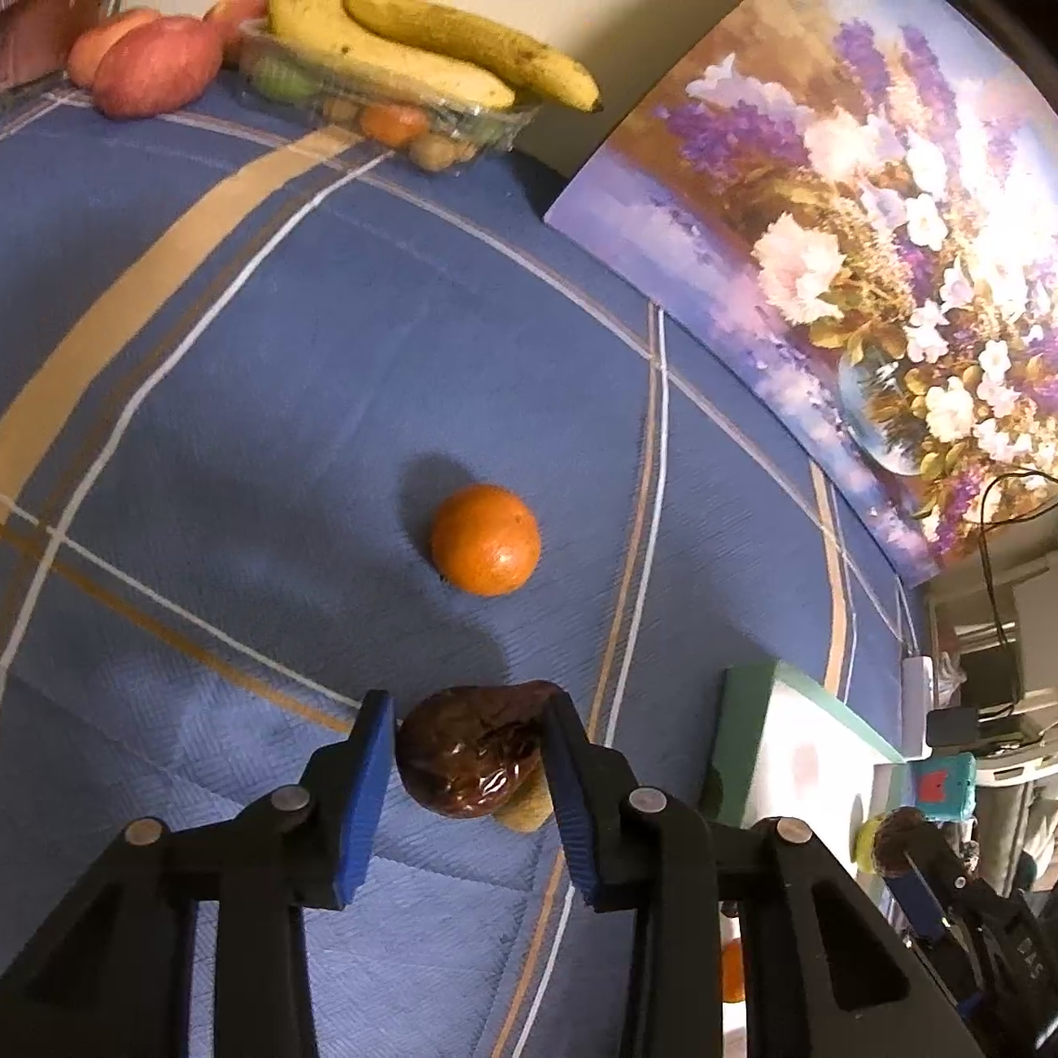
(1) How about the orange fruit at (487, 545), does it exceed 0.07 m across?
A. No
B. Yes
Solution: A. No
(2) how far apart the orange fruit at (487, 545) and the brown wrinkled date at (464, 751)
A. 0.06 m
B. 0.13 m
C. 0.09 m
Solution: A. 0.06 m
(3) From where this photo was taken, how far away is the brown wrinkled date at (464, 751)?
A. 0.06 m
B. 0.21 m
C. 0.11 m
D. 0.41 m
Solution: C. 0.11 m
